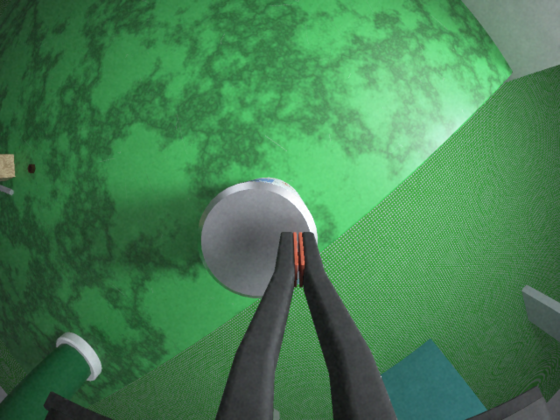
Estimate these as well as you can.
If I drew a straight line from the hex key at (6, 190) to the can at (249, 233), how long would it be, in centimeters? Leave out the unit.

43.3

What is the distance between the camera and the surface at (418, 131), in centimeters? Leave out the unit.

24.5

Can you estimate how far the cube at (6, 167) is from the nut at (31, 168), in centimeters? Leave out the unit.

6.8

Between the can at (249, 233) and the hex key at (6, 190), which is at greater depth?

hex key

